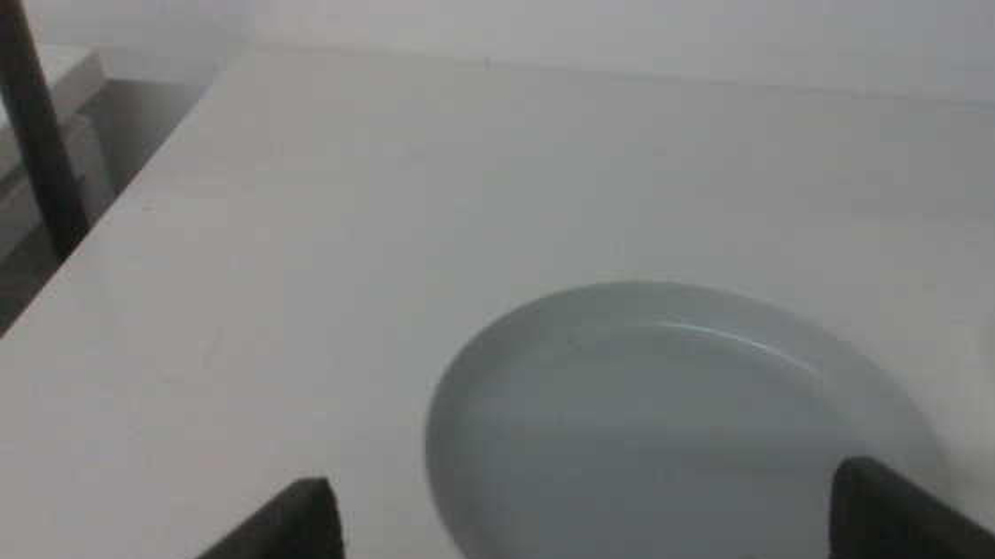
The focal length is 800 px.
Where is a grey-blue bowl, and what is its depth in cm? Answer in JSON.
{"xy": [683, 471], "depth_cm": 29.1}
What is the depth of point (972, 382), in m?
0.344
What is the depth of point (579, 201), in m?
0.445
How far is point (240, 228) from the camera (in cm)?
39.8
